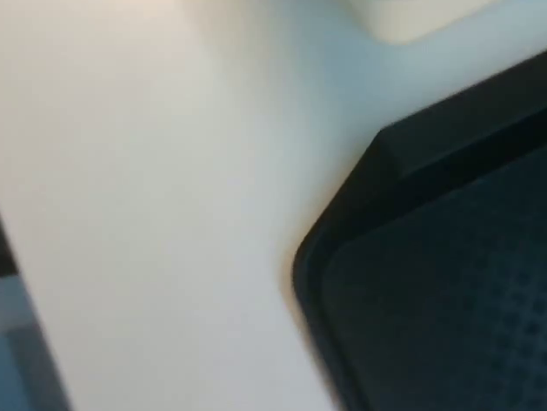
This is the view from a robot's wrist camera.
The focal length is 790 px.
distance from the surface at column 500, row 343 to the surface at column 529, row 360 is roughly 15 millimeters
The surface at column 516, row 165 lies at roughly 379 millimeters from the camera.
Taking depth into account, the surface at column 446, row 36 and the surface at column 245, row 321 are 177 millimeters apart.
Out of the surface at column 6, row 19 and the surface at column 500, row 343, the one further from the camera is the surface at column 6, row 19.
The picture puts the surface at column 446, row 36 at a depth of 400 millimeters.
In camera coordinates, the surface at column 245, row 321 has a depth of 381 millimeters.
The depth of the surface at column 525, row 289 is 367 millimeters.
